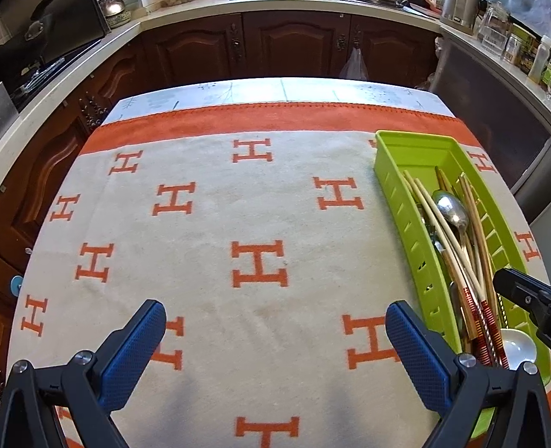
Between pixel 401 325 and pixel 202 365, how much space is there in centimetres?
15.0

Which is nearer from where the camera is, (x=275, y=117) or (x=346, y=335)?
(x=346, y=335)

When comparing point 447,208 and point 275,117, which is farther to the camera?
point 275,117

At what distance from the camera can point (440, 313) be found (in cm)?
16.2

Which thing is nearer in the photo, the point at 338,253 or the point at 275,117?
the point at 338,253

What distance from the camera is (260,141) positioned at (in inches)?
12.42

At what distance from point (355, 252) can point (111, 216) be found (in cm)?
26.1

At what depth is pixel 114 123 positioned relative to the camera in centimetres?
36.1

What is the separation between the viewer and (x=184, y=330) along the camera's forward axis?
190mm

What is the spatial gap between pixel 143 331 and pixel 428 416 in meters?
0.213

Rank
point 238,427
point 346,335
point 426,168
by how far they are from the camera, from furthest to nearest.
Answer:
point 426,168 > point 346,335 > point 238,427

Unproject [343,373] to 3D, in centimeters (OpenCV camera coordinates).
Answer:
(5.2, 11.2, 16.9)

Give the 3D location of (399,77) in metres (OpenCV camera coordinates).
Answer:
(0.486, -0.578, 0.830)

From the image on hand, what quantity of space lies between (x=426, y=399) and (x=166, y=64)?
1.037 metres

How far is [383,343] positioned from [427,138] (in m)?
0.232

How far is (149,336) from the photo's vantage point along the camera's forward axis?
0.303ft

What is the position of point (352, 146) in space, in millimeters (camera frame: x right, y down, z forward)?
(97, -98, 310)

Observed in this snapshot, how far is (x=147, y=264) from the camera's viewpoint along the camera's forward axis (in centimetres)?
22.3

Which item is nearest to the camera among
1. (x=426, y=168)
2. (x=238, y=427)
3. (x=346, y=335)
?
(x=238, y=427)

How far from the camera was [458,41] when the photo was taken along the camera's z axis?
55.0 cm

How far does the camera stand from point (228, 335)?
0.189 m

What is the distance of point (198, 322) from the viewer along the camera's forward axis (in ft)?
0.637

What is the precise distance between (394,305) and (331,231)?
0.464 feet
